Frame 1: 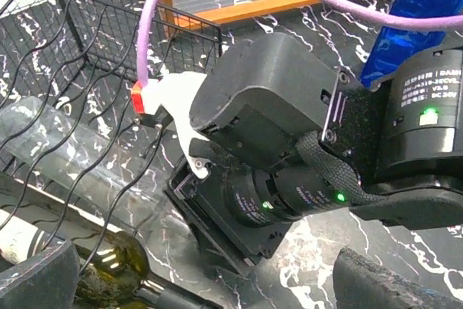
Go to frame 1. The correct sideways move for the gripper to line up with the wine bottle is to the left.
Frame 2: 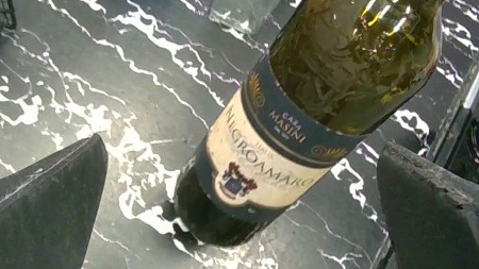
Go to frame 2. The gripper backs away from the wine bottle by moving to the left.
